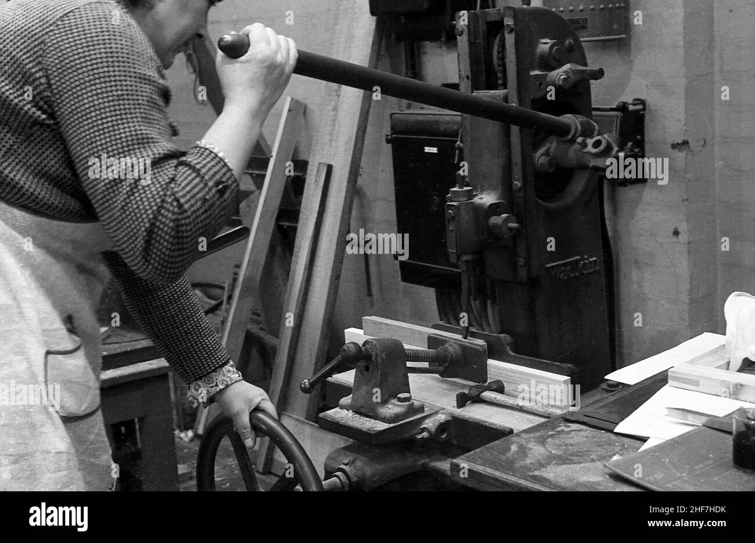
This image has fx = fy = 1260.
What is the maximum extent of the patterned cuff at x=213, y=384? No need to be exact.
About 0.1 m.

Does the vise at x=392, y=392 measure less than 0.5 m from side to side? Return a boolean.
True

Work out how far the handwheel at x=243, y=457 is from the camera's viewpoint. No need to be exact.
About 2.4 m.

